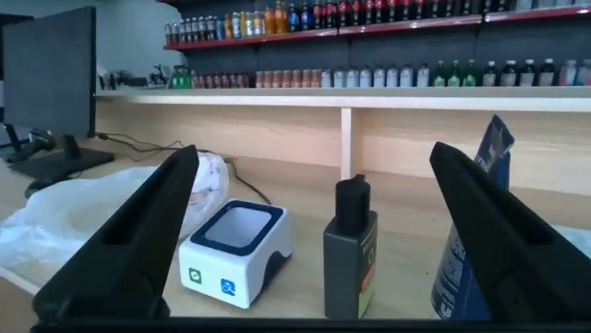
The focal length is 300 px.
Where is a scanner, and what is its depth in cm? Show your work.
Pixel: (235, 252)
Edges: (201, 293), (271, 205)
Apparent span = √((271 - 201)² + (293 - 205)²) = 112 px
Real span ≈ 12.8 cm
Depth = focal length × real span / apparent span = 300 × 12.8 / 112 = 34.3 cm
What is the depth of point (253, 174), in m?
0.67
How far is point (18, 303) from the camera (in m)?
0.32
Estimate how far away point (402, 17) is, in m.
1.72
